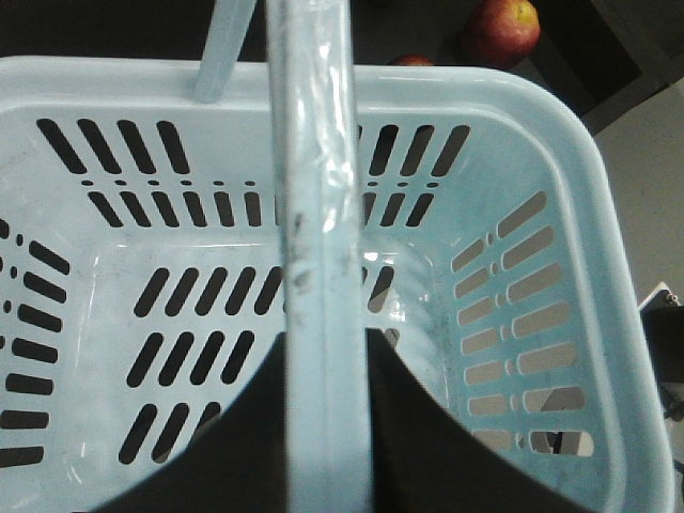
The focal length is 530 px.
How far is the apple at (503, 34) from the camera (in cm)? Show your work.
Actual size ≈ 8.4 cm
Opposite edges: (460, 34), (539, 34)
Size in the image = 539 − 460 = 79 px
Distance from the camera = focal length × actual size ÷ size in the image = 530 × 8.4 ÷ 79 = 56.4 cm
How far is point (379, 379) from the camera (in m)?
0.090
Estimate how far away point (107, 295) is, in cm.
31.4
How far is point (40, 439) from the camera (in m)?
0.277
